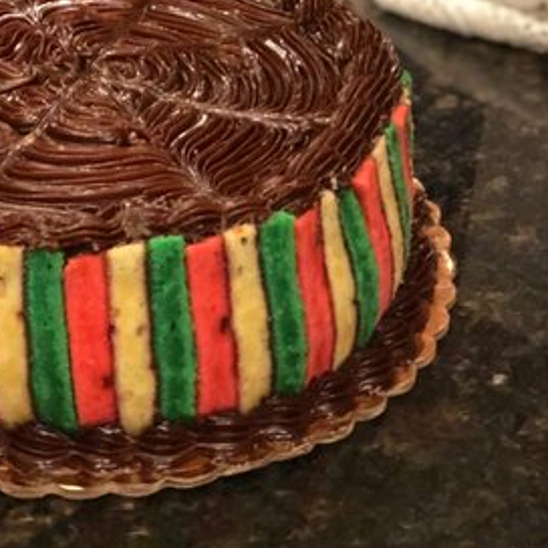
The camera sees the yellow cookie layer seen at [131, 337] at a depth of 0.835 meters.
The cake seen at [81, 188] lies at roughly 0.851 meters from the camera.
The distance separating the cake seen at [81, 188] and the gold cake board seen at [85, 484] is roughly 0.096 meters.
